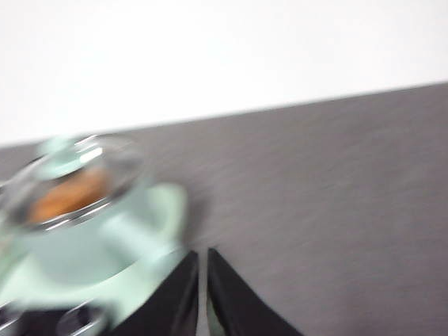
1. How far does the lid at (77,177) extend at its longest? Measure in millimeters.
around 148 mm
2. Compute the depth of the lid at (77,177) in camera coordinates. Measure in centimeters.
around 38.2 cm
